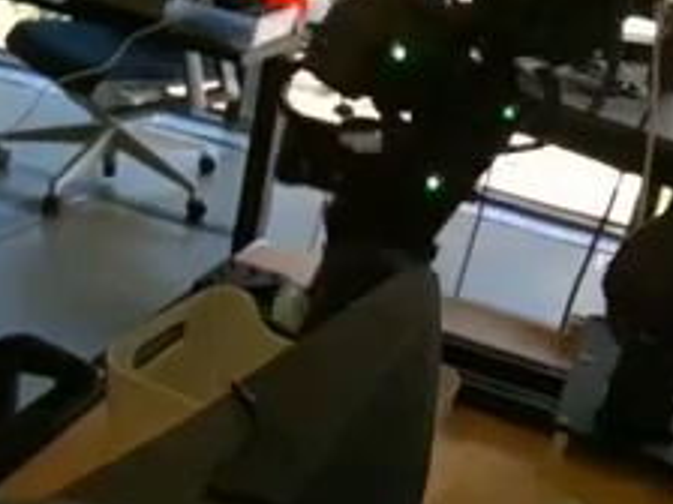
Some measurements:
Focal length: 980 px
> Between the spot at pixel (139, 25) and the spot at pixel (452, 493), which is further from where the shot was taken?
spot at pixel (139, 25)
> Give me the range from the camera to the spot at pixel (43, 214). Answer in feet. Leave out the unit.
10.2
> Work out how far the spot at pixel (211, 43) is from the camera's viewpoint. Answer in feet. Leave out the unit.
7.2
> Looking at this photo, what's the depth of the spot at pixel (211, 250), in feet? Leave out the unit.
10.1
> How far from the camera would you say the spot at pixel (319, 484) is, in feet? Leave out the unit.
0.2
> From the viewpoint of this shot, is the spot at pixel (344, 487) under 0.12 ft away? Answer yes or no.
no
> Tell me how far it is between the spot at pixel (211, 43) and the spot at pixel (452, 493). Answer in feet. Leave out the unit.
5.4
